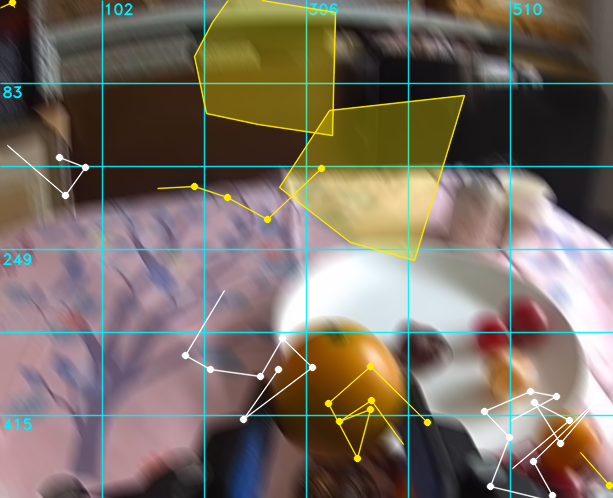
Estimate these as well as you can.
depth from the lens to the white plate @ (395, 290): 39 centimetres
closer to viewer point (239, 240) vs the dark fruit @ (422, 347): the dark fruit @ (422, 347)
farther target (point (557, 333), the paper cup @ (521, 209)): the paper cup @ (521, 209)
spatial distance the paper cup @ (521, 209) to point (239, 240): 34 centimetres
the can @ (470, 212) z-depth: 44 centimetres
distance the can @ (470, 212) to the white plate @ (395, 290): 14 centimetres
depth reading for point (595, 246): 47 centimetres
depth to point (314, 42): 112 centimetres
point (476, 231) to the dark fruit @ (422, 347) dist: 21 centimetres
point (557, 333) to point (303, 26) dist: 116 centimetres
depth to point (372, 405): 9 centimetres
